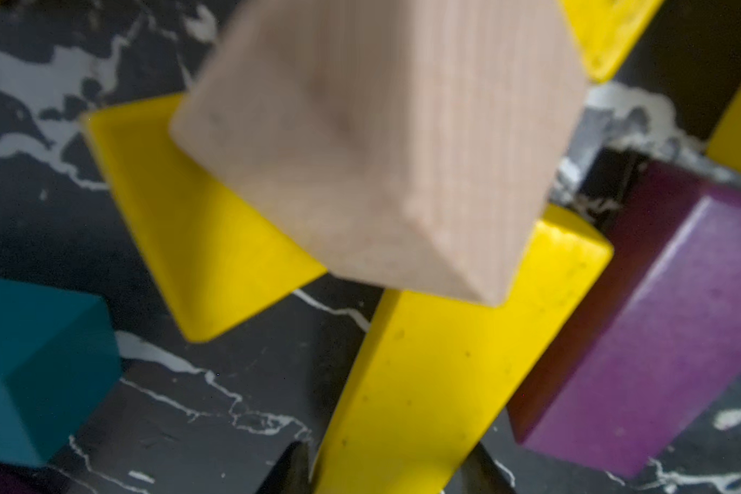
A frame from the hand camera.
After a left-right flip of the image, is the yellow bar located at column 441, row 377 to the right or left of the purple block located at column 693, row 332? right
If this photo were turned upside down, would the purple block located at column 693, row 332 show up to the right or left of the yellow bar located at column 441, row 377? left
